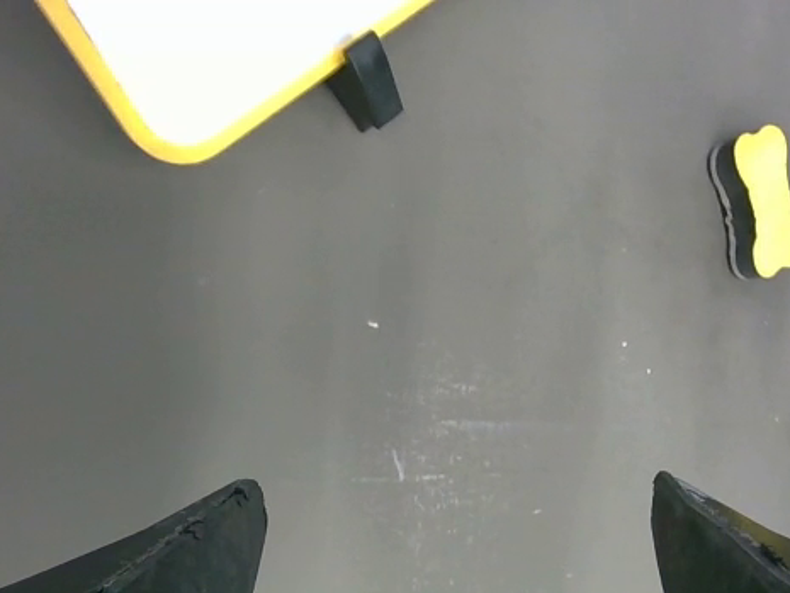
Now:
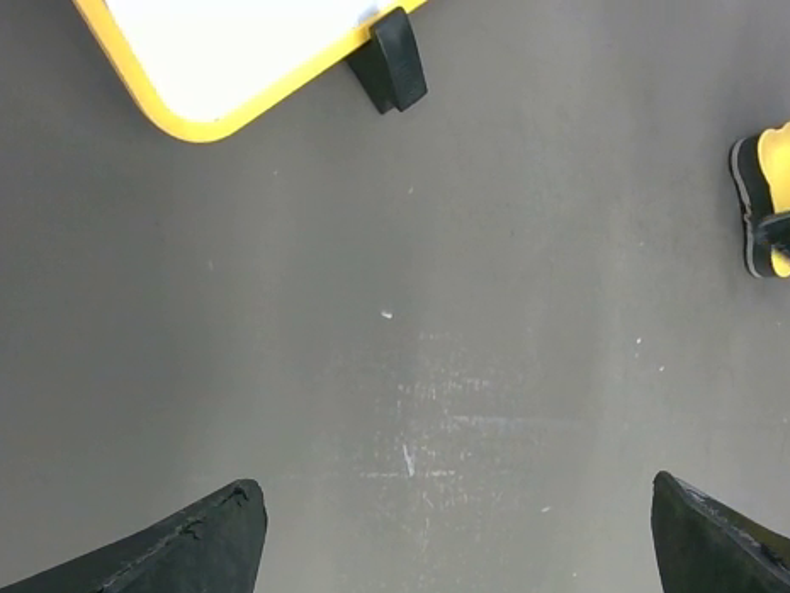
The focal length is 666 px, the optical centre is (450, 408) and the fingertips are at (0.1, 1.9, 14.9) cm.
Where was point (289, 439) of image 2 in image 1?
[282, 445]
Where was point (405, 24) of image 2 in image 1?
[377, 48]
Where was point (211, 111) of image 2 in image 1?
[195, 134]
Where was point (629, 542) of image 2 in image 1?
[627, 543]
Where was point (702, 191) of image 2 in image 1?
[682, 196]
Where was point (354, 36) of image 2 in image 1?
[330, 60]
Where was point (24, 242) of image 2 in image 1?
[18, 261]
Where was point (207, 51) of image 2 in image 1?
[188, 79]
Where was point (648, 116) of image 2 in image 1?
[624, 125]
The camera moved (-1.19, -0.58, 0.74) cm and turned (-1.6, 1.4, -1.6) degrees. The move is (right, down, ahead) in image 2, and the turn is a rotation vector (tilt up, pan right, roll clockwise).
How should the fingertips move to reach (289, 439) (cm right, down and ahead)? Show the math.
Match in image 1: (282, 445)
Lens distortion: small
Without the rotation = (282, 445) rotated by (1.6, -1.4, 1.6) degrees = (264, 422)
Shift in x = 264 - 289 = -25 px
Pixels from centre = 264 - 450 = -186 px
Depth = (focal length * move right - pixels from centre * move ahead) / shift = (666 * (-1.19) - (-186) * 0.74) / (-25) = (-792.54 - (-137.64)) / (-25) = -654.9 / (-25) = 26.2 cm
Right of the camera = (x - centre x) * depth / focal length = (289 - 450) * 26.2 / 666 = -6.3 cm
Down from the camera = (y - centre y) * depth / focal length = (439 - 408) * 26.2 / 666 = 1.2 cm
Offset = (right, down, depth) - fingertips = (-6.3, 1.2, 26.2) - (0.1, 1.9, 14.9) = (-6.4, -0.7, 11.3) cm
Between the fingers? no
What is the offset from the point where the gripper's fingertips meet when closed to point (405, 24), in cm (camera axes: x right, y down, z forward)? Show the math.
Match in image 1: (377, 48)
Lens distortion: small
Without the rotation = (377, 48) rotated by (1.6, -1.4, 1.6) degrees = (370, 20)
Shift in x = 370 - 405 = -35 px
Pixels from centre = 370 - 450 = -80 px
Depth = (focal length * move right - pixels from centre * move ahead) / shift = (666 * (-1.19) - (-80) * 0.74) / (-35) = (-792.54 - (-59.2)) / (-35) = -733.34 / (-35) = 21.0 cm
Right of the camera: about -1.4 cm
Down from the camera: about -12.3 cm
Offset = (right, down, depth) - fingertips = (-1.4, -12.3, 21.0) - (0.1, 1.9, 14.9) = (-1.5, -14.2, 6.1) cm
Between the fingers? no
